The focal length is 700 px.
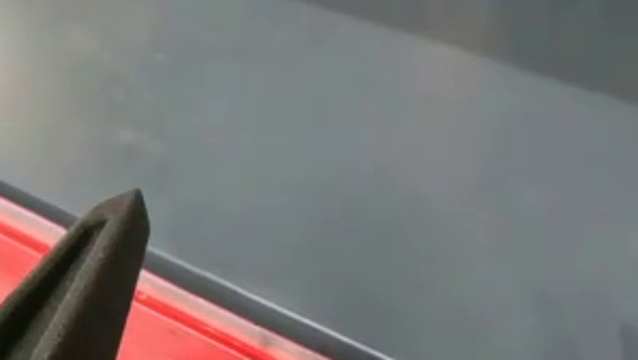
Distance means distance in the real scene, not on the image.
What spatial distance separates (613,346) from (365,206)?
0.091m

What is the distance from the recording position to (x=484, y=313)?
20.9 cm

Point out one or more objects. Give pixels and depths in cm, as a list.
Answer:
- bare grey shelf (397,88): 28.0 cm

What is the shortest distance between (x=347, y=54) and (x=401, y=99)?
0.117 feet

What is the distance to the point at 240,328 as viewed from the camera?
21.1cm

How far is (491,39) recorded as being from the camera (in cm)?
29.9

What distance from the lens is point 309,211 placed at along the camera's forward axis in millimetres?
239

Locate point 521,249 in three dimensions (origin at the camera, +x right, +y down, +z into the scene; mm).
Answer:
(66, 23, 225)

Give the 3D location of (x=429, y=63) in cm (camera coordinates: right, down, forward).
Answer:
(4.6, -4.7, 29.0)

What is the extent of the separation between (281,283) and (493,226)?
0.240 feet

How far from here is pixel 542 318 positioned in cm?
20.7

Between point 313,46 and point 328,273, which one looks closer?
point 328,273

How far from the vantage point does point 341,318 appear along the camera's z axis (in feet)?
0.692

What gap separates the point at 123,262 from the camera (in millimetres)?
114

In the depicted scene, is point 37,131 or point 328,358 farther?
point 37,131

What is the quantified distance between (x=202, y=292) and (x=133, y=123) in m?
0.081

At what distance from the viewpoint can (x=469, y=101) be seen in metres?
0.274

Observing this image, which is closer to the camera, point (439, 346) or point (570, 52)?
point (439, 346)
